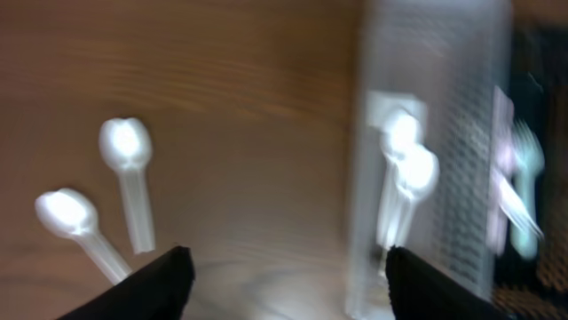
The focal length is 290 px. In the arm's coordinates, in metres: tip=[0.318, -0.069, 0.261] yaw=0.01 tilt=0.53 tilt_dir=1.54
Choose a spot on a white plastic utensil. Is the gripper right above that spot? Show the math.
White plastic utensil: at (66, 210)
Where the gripper would land: (280, 203)
Error right in the image: about -0.268 m
Error up in the image: about -0.010 m
Image right, in the arm's axes = (cos(yaw), sin(yaw)) = (cos(0.01), sin(0.01)) = (1.000, 0.010)
Image up, in the arm's axes = (-sin(yaw), cos(yaw)) = (-0.010, 1.000)
Move = error right * image right + error up * image up = -0.268 * (1.000, 0.010) + (-0.010) * (-0.010, 1.000) = (-0.268, -0.013) m
Goal = tip + move = (0.318, -0.069) + (-0.268, -0.013) = (0.050, -0.082) m
Distance to move = sqrt((-0.268)^2 + (-0.013)^2) = 0.268 m
Lined up (within 0.02 m)? 0.268 >= 0.02, so no
